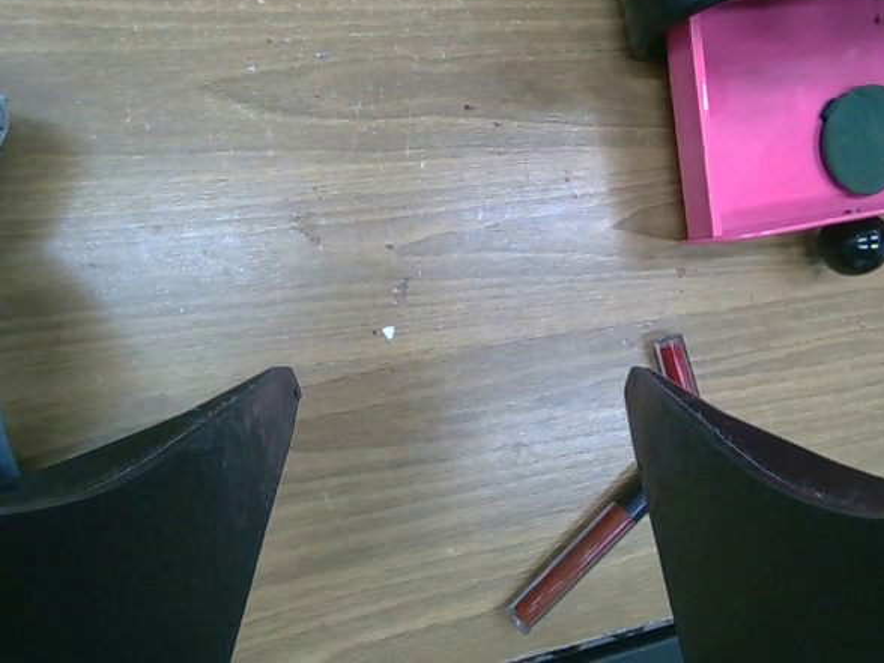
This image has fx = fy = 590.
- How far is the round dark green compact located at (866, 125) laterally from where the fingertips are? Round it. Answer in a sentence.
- I need to move sideways to line up with the round dark green compact located at (866, 125), and the move is 0.19 meters right.
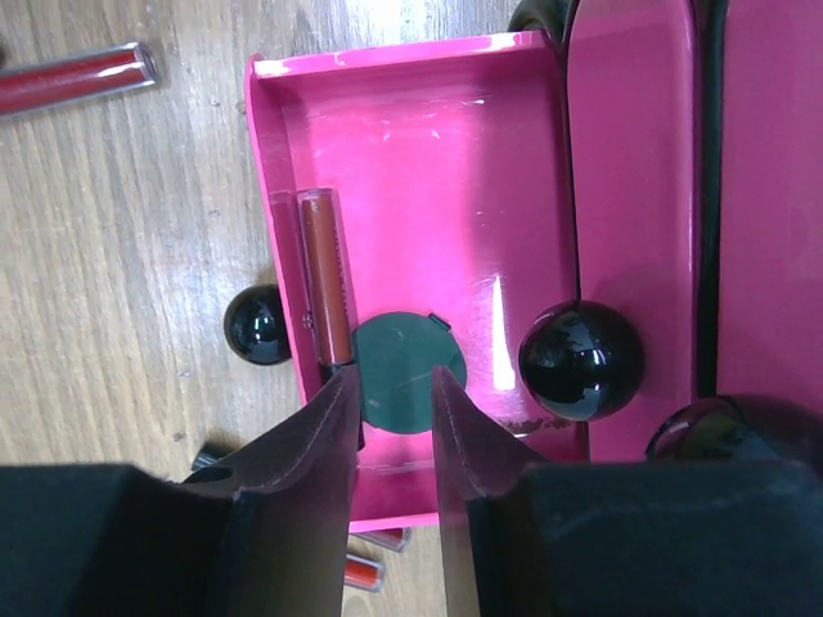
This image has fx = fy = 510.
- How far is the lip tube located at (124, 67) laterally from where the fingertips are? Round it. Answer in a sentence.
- I need to move sideways to line up with the lip tube located at (124, 67), and the move is 0.09 meters left.
